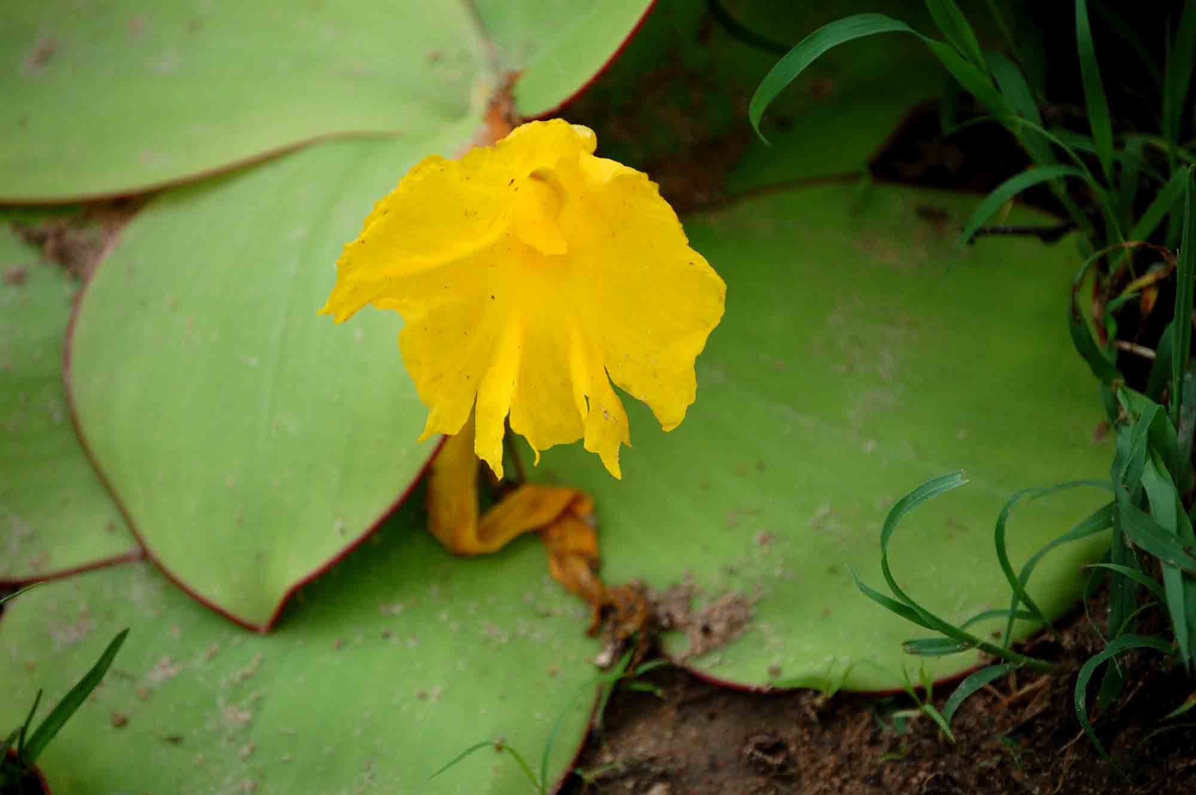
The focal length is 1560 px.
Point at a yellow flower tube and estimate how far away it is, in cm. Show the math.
Pixel: (537, 292)
Opposite edges: (365, 224), (695, 353)
Size in the image = √((695 − 365)² + (353 − 224)²) = 354 px
True size ≈ 5.2 cm
Depth = focal length × true size / size in the image = 1560 × 5.2 / 354 = 22.9 cm
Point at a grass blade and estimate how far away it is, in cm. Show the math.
Pixel: (813, 54)
Opposite edges: (747, 106), (882, 15)
Size in the image = √((882 − 747)² + (106 − 15)²) = 163 px
True size ≈ 2.5 cm
Depth = focal length × true size / size in the image = 1560 × 2.5 / 163 = 23.9 cm
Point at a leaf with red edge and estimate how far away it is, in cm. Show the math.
Pixel: (250, 376)
Opposite edges: (225, 613), (275, 161)
Size in the image = √((275 − 225)² + (613 − 161)²) = 455 px
True size ≈ 7.8 cm
Depth = focal length × true size / size in the image = 1560 × 7.8 / 455 = 26.7 cm
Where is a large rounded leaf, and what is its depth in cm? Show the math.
Pixel: (856, 435)
Opposite edges: (679, 655), (1033, 215)
Size in the image = √((1033 − 679)² + (655 − 215)²) = 565 px
True size ≈ 10.0 cm
Depth = focal length × true size / size in the image = 1560 × 10.0 / 565 = 27.6 cm
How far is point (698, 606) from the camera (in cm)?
26.2
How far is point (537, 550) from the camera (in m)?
0.273
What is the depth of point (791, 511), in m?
0.269
